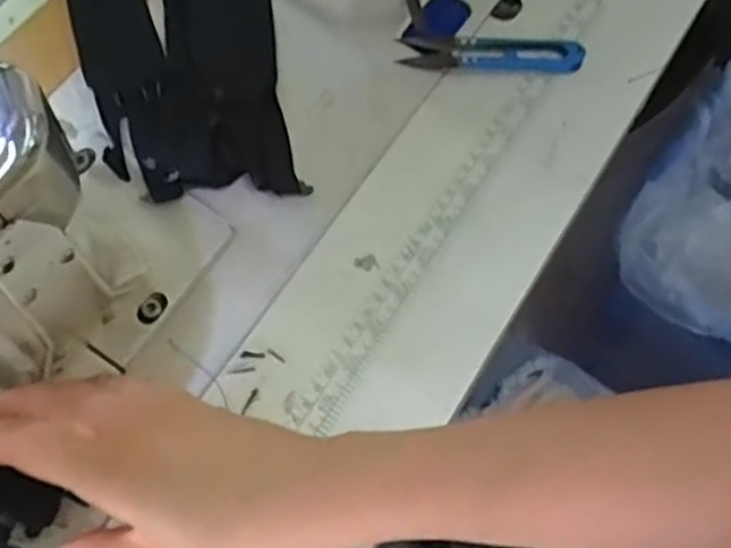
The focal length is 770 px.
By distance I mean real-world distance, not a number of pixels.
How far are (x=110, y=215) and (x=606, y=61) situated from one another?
0.325m

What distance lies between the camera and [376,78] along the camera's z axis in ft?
1.612

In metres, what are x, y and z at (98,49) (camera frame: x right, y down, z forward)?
(-0.161, -0.136, 0.458)

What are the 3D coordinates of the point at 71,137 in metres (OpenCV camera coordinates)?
(-0.171, -0.079, 0.444)

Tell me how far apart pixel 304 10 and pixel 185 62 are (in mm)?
88

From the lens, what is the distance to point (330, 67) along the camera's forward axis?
48.4cm

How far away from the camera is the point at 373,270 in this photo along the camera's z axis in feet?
1.435

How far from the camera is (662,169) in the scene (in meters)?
0.719

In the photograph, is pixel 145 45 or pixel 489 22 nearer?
pixel 145 45

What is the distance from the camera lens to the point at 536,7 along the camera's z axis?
20.66 inches

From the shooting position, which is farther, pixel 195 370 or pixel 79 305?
pixel 195 370

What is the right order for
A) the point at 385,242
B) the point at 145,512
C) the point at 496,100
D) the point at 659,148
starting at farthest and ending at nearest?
the point at 659,148, the point at 496,100, the point at 385,242, the point at 145,512

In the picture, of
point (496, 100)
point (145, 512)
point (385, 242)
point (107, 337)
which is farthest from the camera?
point (496, 100)

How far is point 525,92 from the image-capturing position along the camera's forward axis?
49.5cm

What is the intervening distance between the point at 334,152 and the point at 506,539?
24.2 centimetres

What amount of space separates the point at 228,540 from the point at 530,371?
34.8cm

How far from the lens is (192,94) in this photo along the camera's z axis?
1.480ft

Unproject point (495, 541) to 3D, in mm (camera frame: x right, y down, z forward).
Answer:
(56, 116, 337)

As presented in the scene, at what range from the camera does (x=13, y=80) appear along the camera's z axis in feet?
0.839

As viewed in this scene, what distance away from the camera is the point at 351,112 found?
0.480 m

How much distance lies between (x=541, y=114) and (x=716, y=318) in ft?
0.879

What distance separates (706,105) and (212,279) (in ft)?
1.867
